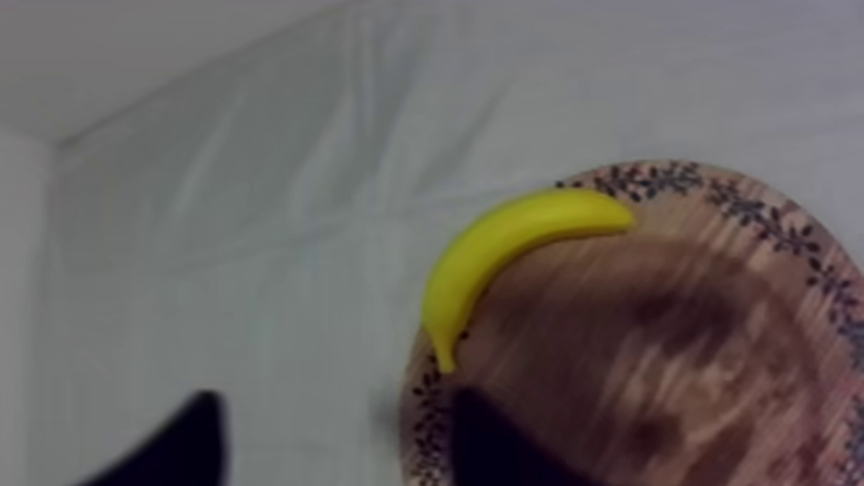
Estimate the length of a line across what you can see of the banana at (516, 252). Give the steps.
Real size ≈ 13.2 cm
Edge pixels: (423, 328), (592, 191)
Size in the image = √((592 - 423)² + (328 - 191)²) = 218 px
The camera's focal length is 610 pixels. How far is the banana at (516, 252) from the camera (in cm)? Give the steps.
Distance = focal length × real size / size in the image = 610 × 13.2 / 218 = 36.9 cm
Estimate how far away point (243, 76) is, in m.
0.547
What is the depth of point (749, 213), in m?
0.298
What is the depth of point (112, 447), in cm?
53.9
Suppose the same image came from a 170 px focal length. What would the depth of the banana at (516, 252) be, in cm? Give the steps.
Distance = focal length × real size / size in the image = 170 × 13.2 / 218 = 10.3 cm
